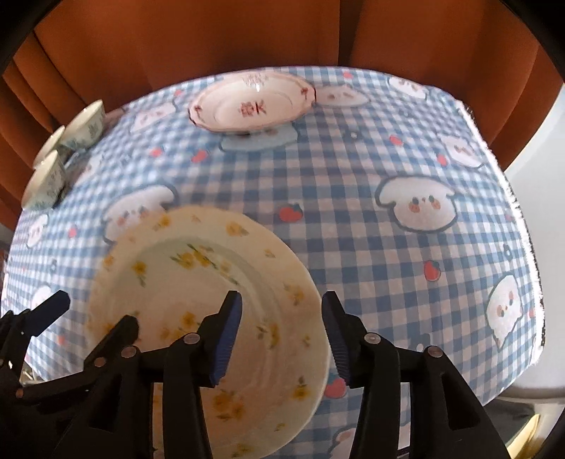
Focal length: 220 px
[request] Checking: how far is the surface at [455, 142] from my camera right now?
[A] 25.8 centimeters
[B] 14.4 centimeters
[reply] [A] 25.8 centimeters
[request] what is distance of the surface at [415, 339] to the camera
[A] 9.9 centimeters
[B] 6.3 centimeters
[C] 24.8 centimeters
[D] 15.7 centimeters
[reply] [D] 15.7 centimeters
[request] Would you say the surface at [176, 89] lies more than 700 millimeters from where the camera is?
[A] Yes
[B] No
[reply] [B] No
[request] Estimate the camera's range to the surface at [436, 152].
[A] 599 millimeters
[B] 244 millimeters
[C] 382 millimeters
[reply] [B] 244 millimeters
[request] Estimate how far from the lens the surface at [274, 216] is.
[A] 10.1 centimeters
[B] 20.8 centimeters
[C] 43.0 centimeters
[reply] [B] 20.8 centimeters
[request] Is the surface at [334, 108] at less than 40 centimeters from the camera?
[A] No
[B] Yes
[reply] [B] Yes
